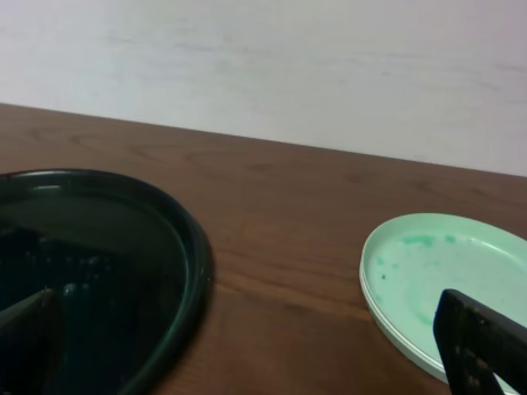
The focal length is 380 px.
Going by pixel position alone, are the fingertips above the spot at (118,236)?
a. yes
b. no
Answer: b
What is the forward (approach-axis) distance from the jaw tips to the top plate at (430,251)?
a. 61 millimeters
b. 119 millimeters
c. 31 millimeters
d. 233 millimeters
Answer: d
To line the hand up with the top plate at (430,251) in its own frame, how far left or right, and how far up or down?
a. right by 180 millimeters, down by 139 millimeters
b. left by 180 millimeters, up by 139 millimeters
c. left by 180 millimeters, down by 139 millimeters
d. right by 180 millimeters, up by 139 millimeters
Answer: a
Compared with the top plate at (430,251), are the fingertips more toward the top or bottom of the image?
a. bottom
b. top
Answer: a
